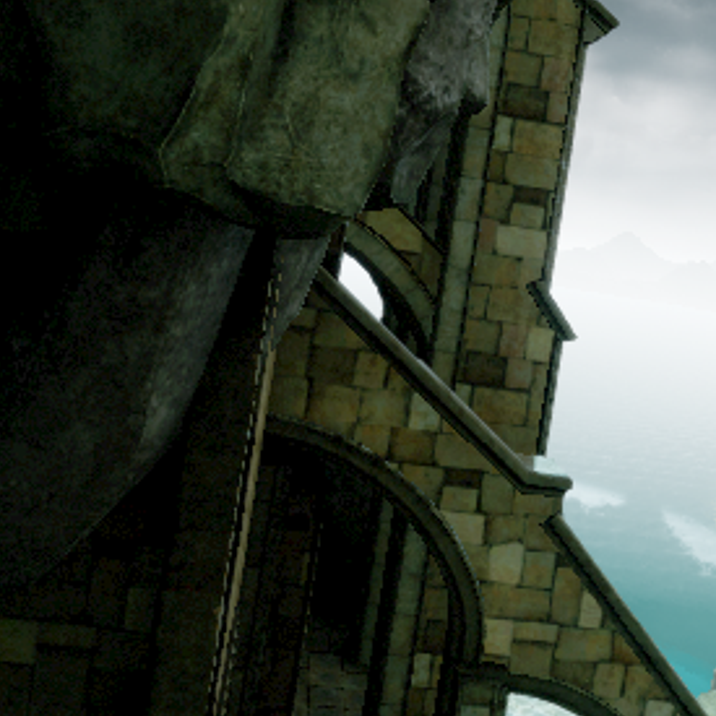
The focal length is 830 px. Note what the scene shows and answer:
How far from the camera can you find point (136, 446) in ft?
24.4

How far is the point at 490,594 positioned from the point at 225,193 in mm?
8607

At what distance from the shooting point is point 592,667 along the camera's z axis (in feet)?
43.2

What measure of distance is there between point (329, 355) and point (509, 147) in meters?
6.50

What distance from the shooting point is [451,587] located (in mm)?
12910

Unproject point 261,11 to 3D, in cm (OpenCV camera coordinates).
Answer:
(-68, -248, 568)

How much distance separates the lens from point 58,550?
7.63 m

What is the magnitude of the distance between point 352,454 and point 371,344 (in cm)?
161

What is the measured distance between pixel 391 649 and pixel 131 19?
47.4 feet

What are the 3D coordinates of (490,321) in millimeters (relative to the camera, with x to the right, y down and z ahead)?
(2672, -818, 16450)

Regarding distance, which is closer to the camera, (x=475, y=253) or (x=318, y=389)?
(x=318, y=389)

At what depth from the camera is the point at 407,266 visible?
16217 millimetres

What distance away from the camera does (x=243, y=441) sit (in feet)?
26.7

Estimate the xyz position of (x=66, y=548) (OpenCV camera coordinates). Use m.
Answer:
(-2.47, 1.55, 7.64)

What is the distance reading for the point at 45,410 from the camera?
7073 millimetres

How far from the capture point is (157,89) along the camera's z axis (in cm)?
562

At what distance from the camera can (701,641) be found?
78967 mm

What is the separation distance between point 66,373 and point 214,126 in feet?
8.19

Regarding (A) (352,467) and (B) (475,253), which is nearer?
(A) (352,467)

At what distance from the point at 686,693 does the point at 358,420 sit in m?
6.52
